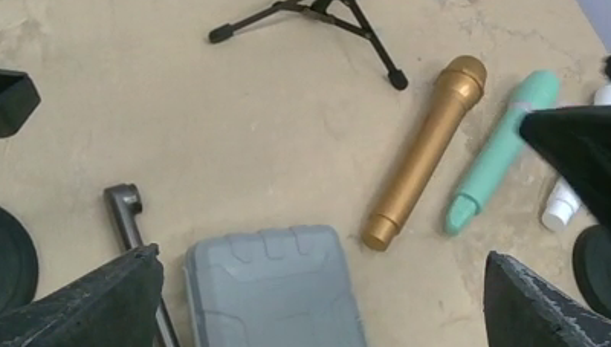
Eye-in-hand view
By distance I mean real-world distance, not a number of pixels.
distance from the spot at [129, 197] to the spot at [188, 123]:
97mm.
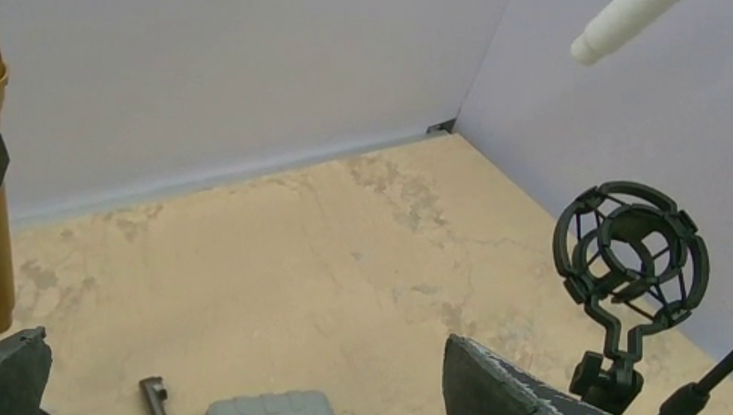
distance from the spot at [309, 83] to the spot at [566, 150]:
392mm.
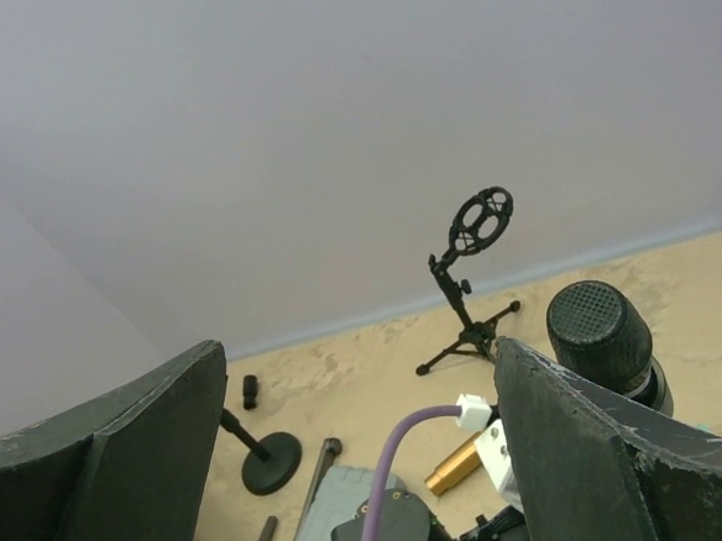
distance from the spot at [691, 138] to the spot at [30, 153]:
1045mm.
